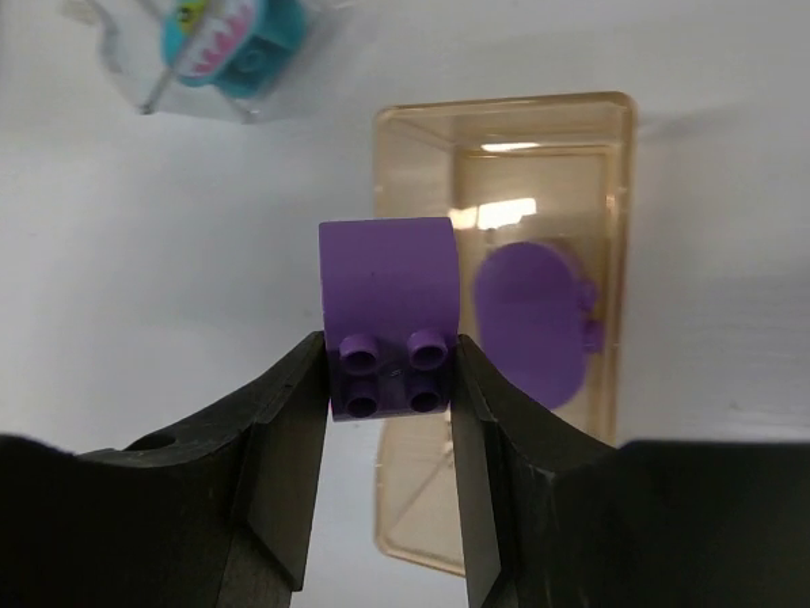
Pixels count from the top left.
Tell me the gap between the fingertips and the purple lego at 388,269.
(A) 0.1 inches
(B) 0.3 inches
(C) 1.4 inches
(D) 0.6 inches
C
